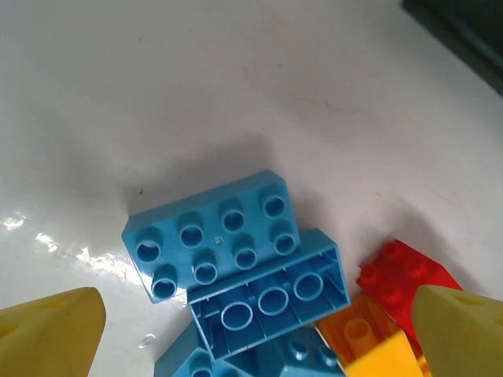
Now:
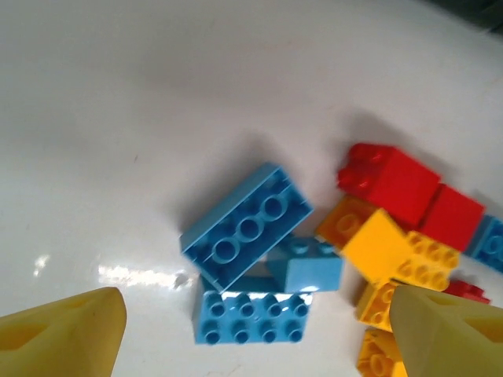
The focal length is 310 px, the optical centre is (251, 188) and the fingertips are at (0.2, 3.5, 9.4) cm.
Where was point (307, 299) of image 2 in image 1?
out of view
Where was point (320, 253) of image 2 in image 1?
[321, 362]
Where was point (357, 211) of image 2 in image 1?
[372, 320]
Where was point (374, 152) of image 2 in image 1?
[415, 264]
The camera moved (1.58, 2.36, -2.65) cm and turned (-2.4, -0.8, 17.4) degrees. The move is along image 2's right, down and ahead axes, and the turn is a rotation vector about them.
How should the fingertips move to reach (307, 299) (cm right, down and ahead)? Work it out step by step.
In image 1: out of view, so can't triangulate
Depth ~ 17.6 cm
Right of the camera = (x - centre x) * depth / focal length = (307 - 251) * 17.6 / 310 = 3.2 cm
Down from the camera = (y - centre y) * depth / focal length = (299 - 188) * 17.6 / 310 = 6.3 cm
From the fingertips = (right, down, depth) - fingertips = (3.2, 6.3, 17.6) - (0.2, 3.5, 9.4) = (3.0, 2.8, 8.2) cm
If I closed now, would that point be between the fingertips? no
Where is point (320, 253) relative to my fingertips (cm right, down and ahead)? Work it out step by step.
In image 1: (321, 362)
Lens distortion: small
With the camera's turn undone = (321, 362) rotated by (2.4, 0.8, -17.4) degrees = (370, 317)
Disparity in y = 317 - 253 = 64 px
Pixels from centre = 317 - 188 = 129 px
Depth = (focal length * move down - pixels from centre * move ahead) / disparity = (310 * 2.36 - 129 * (-2.65)) / 64 = (731.6 - (-341.85)) / 64 = 1073.45 / 64 = 16.8 cm
Right of the camera = (x - centre x) * depth / focal length = (320 - 251) * 16.8 / 310 = 3.7 cm
Down from the camera = (y - centre y) * depth / focal length = (253 - 188) * 16.8 / 310 = 3.5 cm
From the fingertips = (right, down, depth) - fingertips = (3.7, 3.5, 16.8) - (0.2, 3.5, 9.4) = (3.5, 0.0, 7.4) cm
If I closed now, would that point be between the fingertips? no
